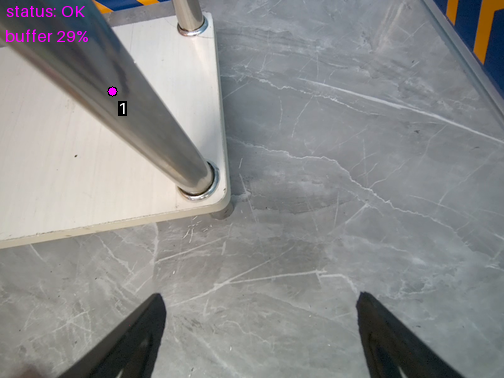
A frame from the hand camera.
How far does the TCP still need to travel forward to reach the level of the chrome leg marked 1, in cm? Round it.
1

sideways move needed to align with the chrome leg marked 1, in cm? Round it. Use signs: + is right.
-4

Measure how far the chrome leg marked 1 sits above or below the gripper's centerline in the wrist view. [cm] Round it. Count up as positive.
8

